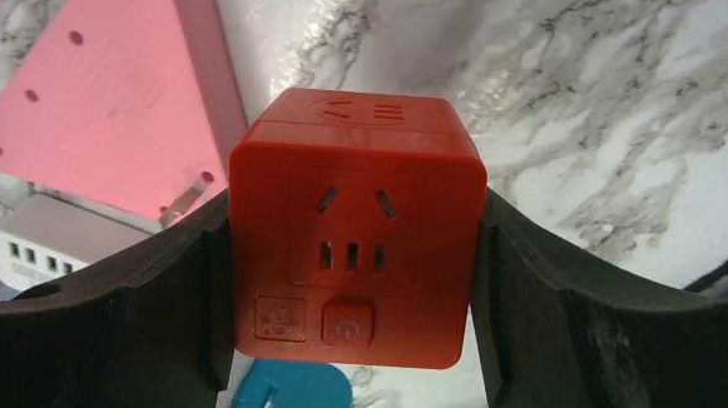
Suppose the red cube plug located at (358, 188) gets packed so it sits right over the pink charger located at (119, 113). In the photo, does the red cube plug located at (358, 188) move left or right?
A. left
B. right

A

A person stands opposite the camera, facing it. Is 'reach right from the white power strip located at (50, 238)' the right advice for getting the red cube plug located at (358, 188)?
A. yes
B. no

B

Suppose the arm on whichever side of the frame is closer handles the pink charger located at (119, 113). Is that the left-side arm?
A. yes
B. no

A

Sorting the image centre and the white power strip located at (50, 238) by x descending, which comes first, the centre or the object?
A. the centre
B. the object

A

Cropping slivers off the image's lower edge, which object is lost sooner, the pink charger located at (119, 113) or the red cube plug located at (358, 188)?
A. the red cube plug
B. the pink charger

A

